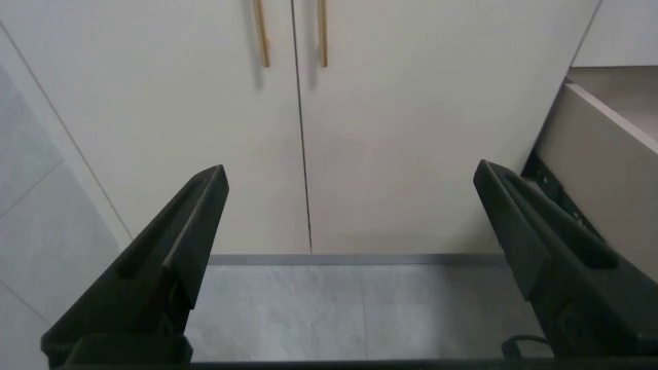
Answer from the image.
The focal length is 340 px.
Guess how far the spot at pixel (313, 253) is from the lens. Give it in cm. 72.6 cm.
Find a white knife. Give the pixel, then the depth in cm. Not in this picture.
